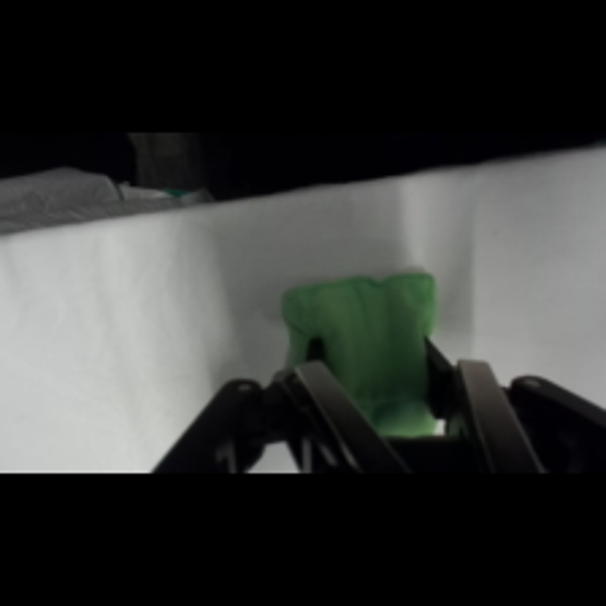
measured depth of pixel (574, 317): 17.9 centimetres
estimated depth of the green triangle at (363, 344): 13.8 centimetres
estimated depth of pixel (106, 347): 17.4 centimetres
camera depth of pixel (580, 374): 18.6 centimetres
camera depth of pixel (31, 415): 18.0 centimetres
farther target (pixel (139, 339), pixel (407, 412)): pixel (139, 339)
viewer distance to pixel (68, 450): 18.5 centimetres
